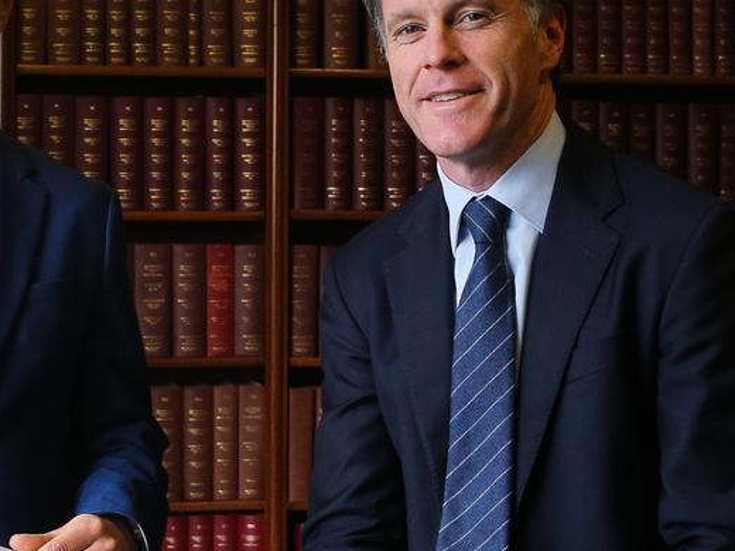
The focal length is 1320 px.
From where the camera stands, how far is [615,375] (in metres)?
1.50

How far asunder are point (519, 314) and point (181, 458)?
1948mm

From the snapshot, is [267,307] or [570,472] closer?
[570,472]

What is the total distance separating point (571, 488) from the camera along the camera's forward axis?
1.50 meters

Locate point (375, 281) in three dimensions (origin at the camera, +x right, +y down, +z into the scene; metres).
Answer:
(0.01, 0.01, 1.68)

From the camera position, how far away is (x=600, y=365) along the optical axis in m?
1.50

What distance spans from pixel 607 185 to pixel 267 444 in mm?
1941

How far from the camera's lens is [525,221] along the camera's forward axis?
5.31 ft

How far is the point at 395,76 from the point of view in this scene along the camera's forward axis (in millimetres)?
1651

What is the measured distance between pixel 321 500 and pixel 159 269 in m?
1.78

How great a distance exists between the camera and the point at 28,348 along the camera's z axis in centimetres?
140

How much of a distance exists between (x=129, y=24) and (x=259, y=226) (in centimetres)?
64

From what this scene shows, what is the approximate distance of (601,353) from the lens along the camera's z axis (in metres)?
1.51

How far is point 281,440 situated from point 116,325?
6.22 feet

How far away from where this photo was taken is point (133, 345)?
61.4 inches

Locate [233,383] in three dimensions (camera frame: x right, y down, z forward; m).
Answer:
(-0.35, 0.29, 3.49)

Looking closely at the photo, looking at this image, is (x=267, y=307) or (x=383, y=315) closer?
(x=383, y=315)

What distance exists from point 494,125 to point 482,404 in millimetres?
332

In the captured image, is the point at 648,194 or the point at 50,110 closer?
the point at 648,194

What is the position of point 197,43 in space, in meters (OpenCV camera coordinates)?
(-0.44, -0.59, 3.39)

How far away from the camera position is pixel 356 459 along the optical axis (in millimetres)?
1649
